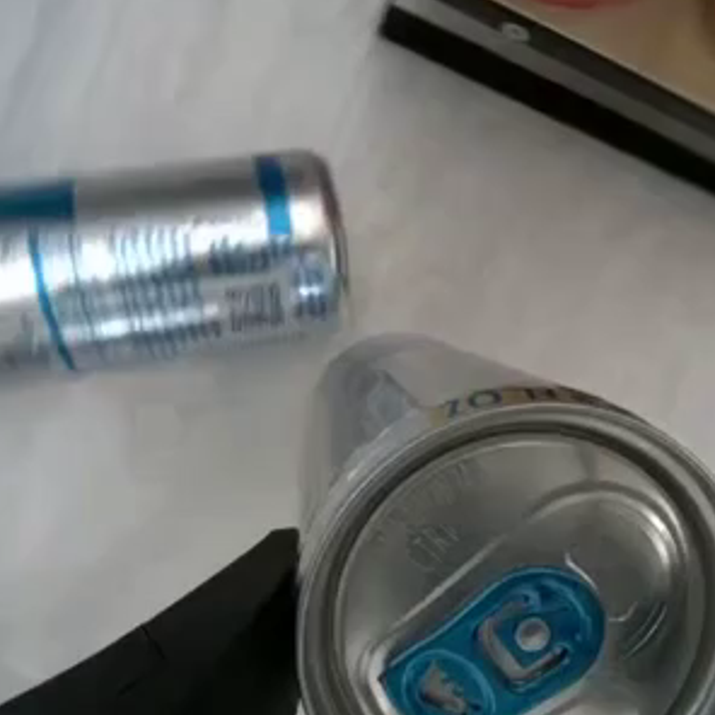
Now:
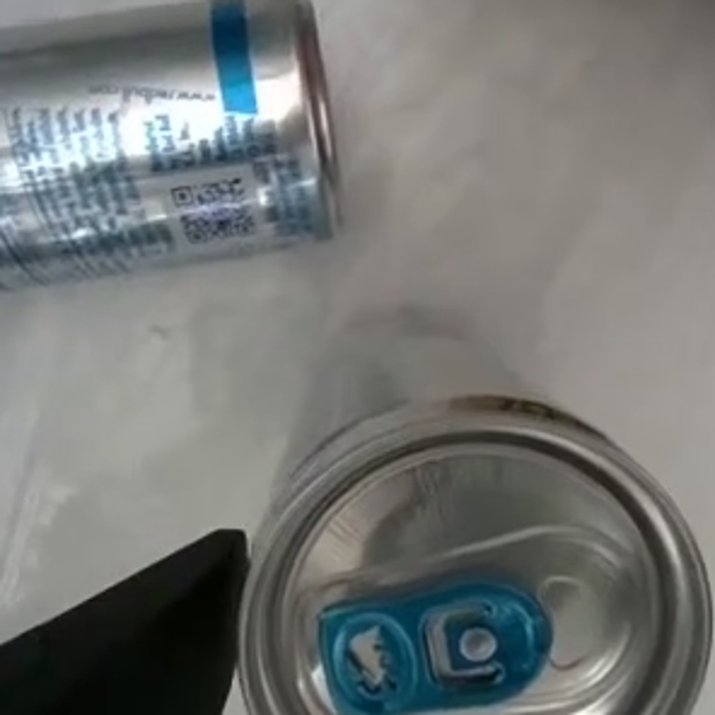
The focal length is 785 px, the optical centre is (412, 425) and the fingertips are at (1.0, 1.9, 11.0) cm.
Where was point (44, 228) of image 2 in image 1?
[124, 318]
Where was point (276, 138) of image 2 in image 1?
[306, 252]
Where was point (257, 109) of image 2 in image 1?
[292, 231]
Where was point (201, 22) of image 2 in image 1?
[248, 169]
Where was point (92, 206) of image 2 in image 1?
[164, 302]
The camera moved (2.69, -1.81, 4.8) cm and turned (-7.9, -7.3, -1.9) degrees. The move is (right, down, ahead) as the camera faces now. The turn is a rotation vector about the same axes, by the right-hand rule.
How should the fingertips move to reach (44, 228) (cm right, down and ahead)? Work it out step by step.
In image 1: (124, 318)
Lens distortion: small
With the camera's turn undone = (124, 318) rotated by (7.9, 7.3, 1.9) degrees = (232, 203)
Shift in x = 232 - 44 = 188 px
Pixels from centre = 232 - 412 = -180 px
Depth = (focal length * move right - pixels from centre * move ahead) / shift = (785 * 2.69 - (-180) * 4.8) / 188 = (2111.65 - (-864)) / 188 = 2975.65 / 188 = 15.8 cm
Right of the camera = (x - centre x) * depth / focal length = (44 - 412) * 15.8 / 785 = -7.4 cm
Down from the camera = (y - centre y) * depth / focal length = (228 - 425) * 15.8 / 785 = -4.0 cm
From the fingertips = (right, down, depth) - fingertips = (-7.4, -4.0, 15.8) - (1.0, 1.9, 11.0) = (-8.4, -5.9, 4.8) cm
Between the fingers? no
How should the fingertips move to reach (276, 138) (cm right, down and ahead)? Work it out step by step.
In image 1: (306, 252)
Lens distortion: small
With the camera's turn undone = (306, 252) rotated by (7.9, 7.3, 1.9) degrees = (412, 134)
Shift in x = 412 - 276 = 136 px
Pixels from centre = 412 - 412 = 0 px
Depth = (focal length * move right - pixels from centre * move ahead) / shift = (785 * 2.69 - 0 * 4.8) / 136 = (2111.65 - 0) / 136 = 2111.65 / 136 = 15.5 cm
Right of the camera = (x - centre x) * depth / focal length = (276 - 412) * 15.5 / 785 = -2.7 cm
Down from the camera = (y - centre y) * depth / focal length = (138 - 425) * 15.5 / 785 = -5.7 cm
From the fingertips = (right, down, depth) - fingertips = (-2.7, -5.7, 15.5) - (1.0, 1.9, 11.0) = (-3.7, -7.6, 4.5) cm
Between the fingers? no
